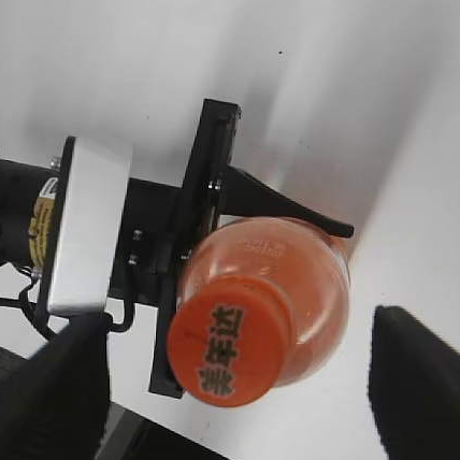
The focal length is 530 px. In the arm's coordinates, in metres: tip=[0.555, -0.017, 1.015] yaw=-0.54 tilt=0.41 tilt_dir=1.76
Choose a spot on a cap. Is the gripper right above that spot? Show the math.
Cap: at (230, 335)
Spot straight below the gripper: (245, 342)
Error right in the image ≈ -0.004 m
Error up in the image ≈ 0.001 m
Image right, in the arm's axes = (cos(yaw), sin(yaw)) = (cos(-0.54), sin(-0.54)) = (0.858, -0.514)
Image up, in the arm's axes = (-sin(yaw), cos(yaw)) = (0.514, 0.858)
Move = error right · image right + error up · image up = -0.004 · (0.858, -0.514) + 0.001 · (0.514, 0.858) = (-0.003, 0.003) m
Goal = tip + move = (0.555, -0.017) + (-0.003, 0.003) = (0.552, -0.014) m
Distance to move = √((-0.003)² + 0.003²) = 0.004 m
Lined up (within 0.02 m)? 0.004 < 0.02, so yes
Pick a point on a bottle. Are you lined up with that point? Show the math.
Bottle: at (259, 321)
Spot straight below the gripper: (245, 342)
Error right in the image ≈ 0.002 m
Error up in the image ≈ 0.005 m
Image right, in the arm's axes = (cos(yaw), sin(yaw)) = (cos(-0.54), sin(-0.54)) = (0.858, -0.514)
Image up, in the arm's axes = (-sin(yaw), cos(yaw)) = (0.514, 0.858)
Move = error right · image right + error up · image up = 0.002 · (0.858, -0.514) + 0.005 · (0.514, 0.858) = (0.004, 0.003) m
Goal = tip + move = (0.555, -0.017) + (0.004, 0.003) = (0.559, -0.014) m
Distance to move = √(0.004² + 0.003²) = 0.005 m
Lined up (within 0.02 m)? 0.005 < 0.02, so yes
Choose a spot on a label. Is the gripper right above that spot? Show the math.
Label: at (40, 226)
Spot straight below the gripper: (245, 342)
Error right in the image ≈ -0.138 m
Error up in the image ≈ 0.012 m
Image right, in the arm's axes = (cos(yaw), sin(yaw)) = (cos(-0.54), sin(-0.54)) = (0.858, -0.514)
Image up, in the arm's axes = (-sin(yaw), cos(yaw)) = (0.514, 0.858)
Move = error right · image right + error up · image up = -0.138 · (0.858, -0.514) + 0.012 · (0.514, 0.858) = (-0.112, 0.081) m
Goal = tip + move = (0.555, -0.017) + (-0.112, 0.081) = (0.443, 0.064) m
Distance to move = √((-0.112)² + 0.081²) = 0.138 m
Lined up (within 0.02 m)? 0.138 ≥ 0.02, so no
